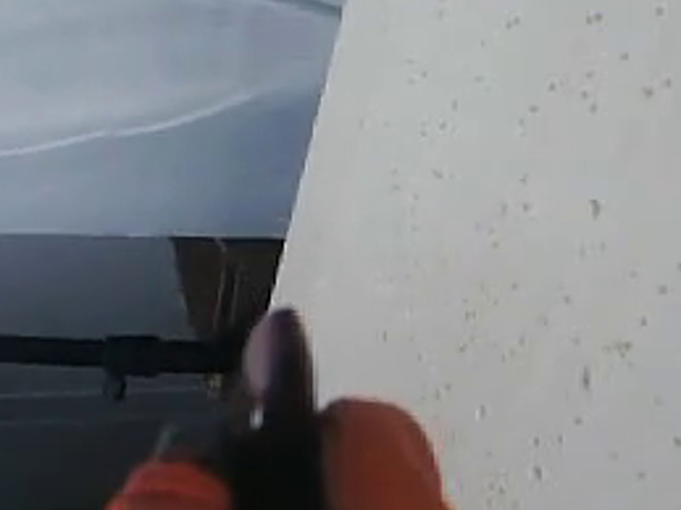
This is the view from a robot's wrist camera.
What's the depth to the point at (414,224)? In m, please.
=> 0.397 metres
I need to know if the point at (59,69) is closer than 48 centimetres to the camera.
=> No
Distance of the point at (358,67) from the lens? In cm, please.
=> 47.0 centimetres
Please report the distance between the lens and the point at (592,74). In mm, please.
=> 270 millimetres
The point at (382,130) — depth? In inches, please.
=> 17.2 inches
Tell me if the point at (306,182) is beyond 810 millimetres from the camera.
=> No
